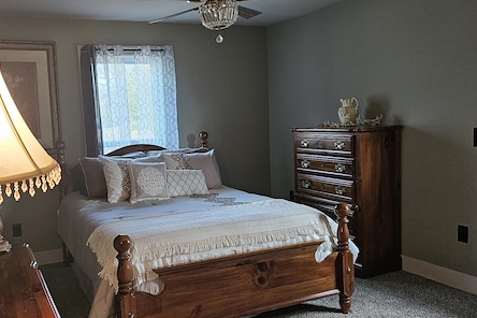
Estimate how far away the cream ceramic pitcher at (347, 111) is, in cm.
395.9
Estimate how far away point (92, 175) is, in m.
4.062
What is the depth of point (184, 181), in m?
4.070
